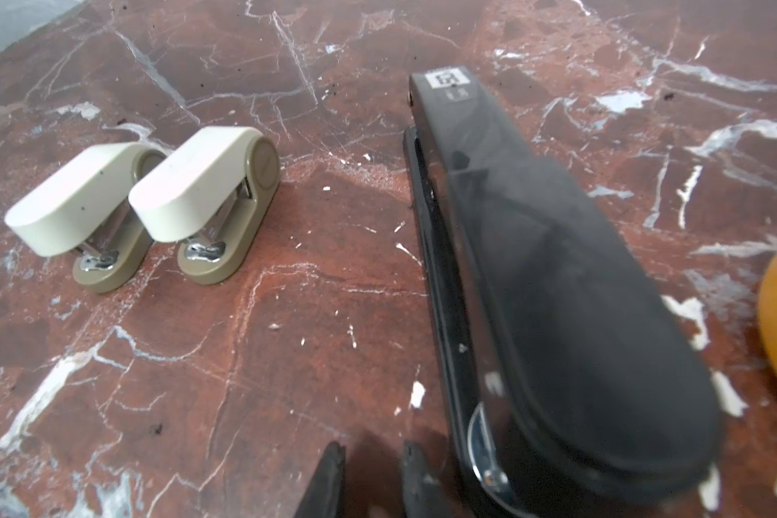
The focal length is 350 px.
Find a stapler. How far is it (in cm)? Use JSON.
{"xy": [76, 215], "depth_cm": 13.3}
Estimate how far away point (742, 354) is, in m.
0.098
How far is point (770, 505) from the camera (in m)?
0.082
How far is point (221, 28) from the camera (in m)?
0.285
